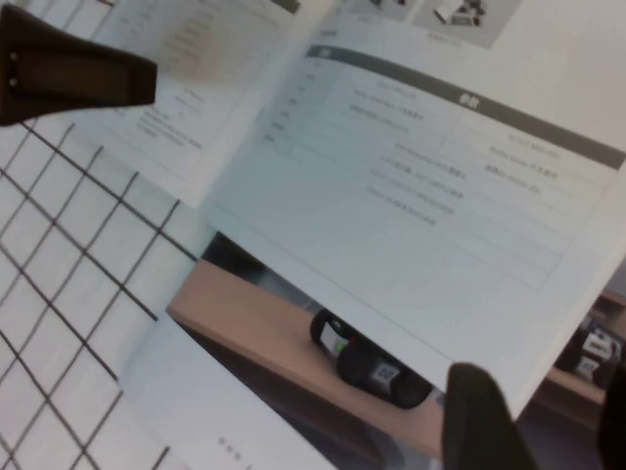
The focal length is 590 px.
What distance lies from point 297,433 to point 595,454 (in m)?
0.12

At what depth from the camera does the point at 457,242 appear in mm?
232

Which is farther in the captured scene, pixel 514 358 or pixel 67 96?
pixel 67 96

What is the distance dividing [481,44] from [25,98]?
0.21 m

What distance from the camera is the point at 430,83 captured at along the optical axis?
265 millimetres

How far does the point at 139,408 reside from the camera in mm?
341

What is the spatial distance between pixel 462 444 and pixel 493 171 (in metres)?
0.16

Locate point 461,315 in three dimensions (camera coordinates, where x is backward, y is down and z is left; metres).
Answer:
(-0.221, 0.025, -0.056)

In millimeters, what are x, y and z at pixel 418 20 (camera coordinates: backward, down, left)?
(-286, -109, -51)

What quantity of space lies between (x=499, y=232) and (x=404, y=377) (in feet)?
0.25

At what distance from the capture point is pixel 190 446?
31.2 cm

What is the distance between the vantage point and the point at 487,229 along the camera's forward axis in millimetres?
227

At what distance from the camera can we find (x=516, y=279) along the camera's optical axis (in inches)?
8.43

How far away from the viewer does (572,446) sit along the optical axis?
220 millimetres

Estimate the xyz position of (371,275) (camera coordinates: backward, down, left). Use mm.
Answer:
(-247, 12, -25)

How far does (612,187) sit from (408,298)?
0.269 feet

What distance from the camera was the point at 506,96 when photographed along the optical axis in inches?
9.52

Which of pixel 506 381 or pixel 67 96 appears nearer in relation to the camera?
pixel 506 381

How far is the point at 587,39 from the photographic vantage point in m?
0.23
